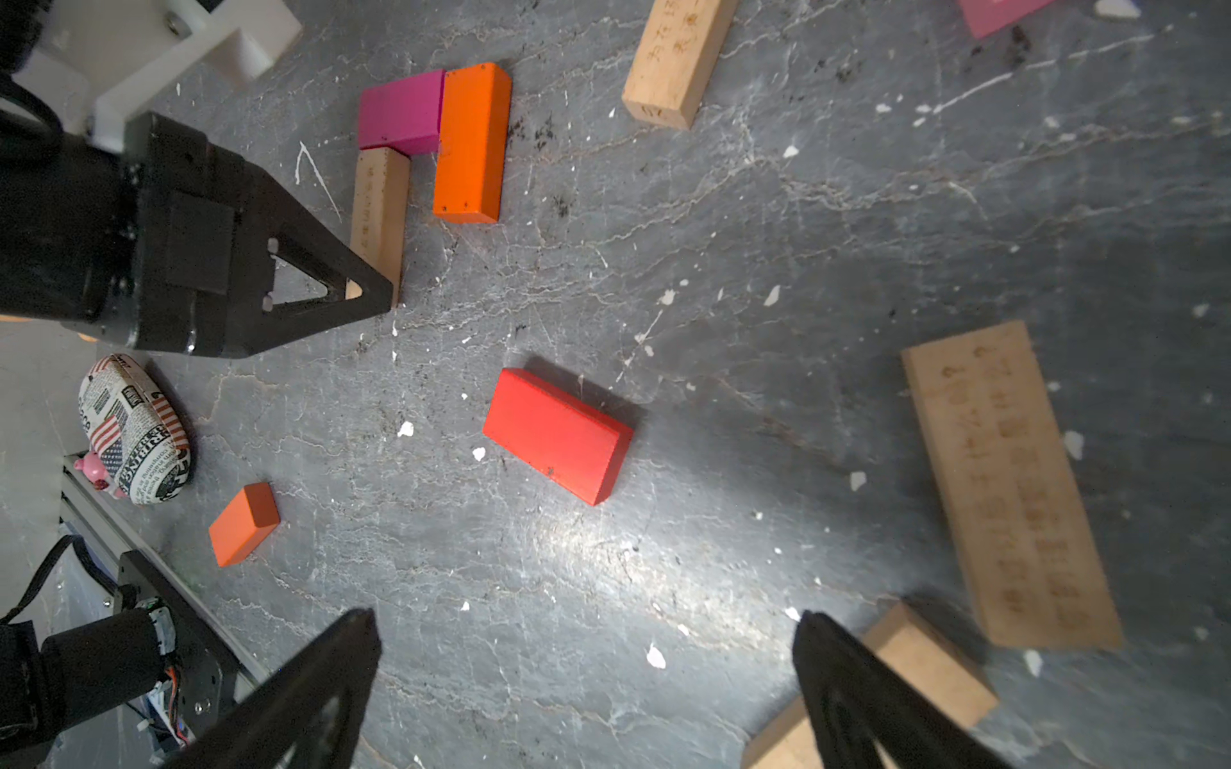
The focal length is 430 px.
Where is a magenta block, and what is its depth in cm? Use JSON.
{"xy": [399, 107], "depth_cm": 21.2}
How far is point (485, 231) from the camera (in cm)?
20.7
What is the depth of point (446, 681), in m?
0.221
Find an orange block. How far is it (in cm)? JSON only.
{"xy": [468, 166], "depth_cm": 19.2}
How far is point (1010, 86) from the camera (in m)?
0.120
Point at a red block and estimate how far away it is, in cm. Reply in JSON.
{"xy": [558, 434], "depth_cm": 17.1}
